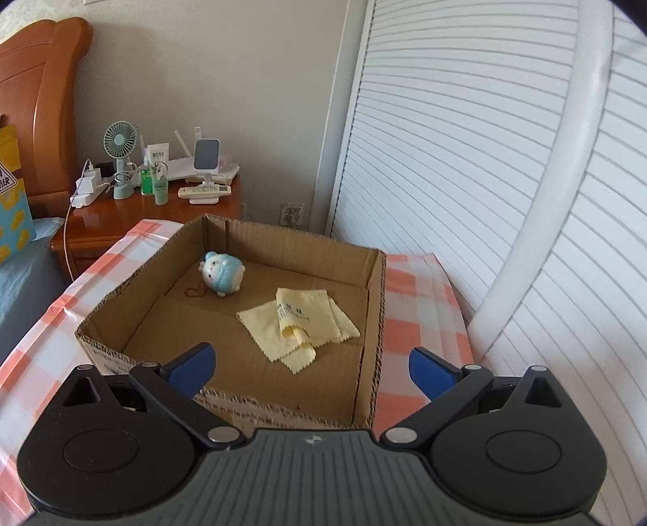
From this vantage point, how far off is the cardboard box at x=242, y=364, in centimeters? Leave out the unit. 27.9
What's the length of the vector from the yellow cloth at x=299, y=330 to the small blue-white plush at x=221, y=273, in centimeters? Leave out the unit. 11.0
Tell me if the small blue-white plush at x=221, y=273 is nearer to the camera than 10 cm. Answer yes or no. no
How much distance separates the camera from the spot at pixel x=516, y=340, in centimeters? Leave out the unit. 30.6
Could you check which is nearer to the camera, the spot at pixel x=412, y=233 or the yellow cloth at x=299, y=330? yellow cloth at x=299, y=330
